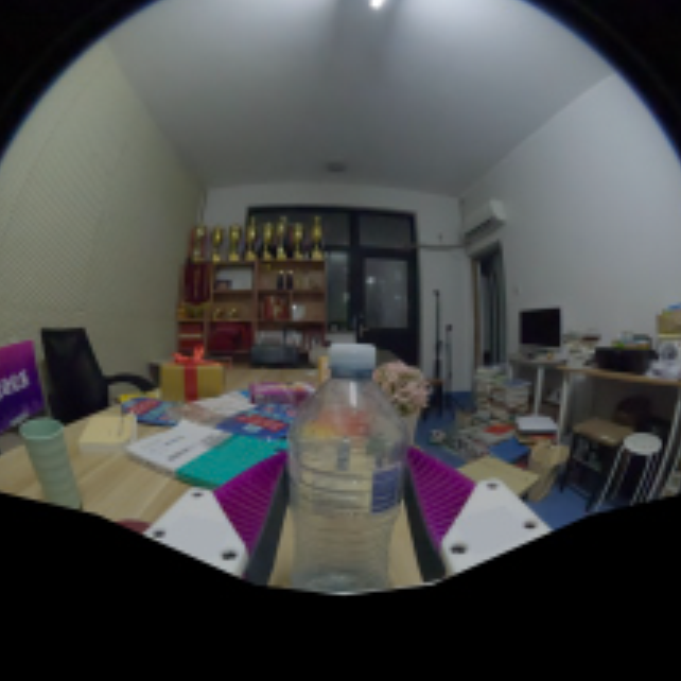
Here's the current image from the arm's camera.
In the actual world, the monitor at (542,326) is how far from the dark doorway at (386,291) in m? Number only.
2.06

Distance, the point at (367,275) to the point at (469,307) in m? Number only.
1.55

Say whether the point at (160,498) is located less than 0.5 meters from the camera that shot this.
Yes.

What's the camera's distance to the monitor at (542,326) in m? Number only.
2.06

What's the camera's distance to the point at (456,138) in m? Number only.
2.11

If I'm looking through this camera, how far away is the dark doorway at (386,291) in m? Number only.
3.61

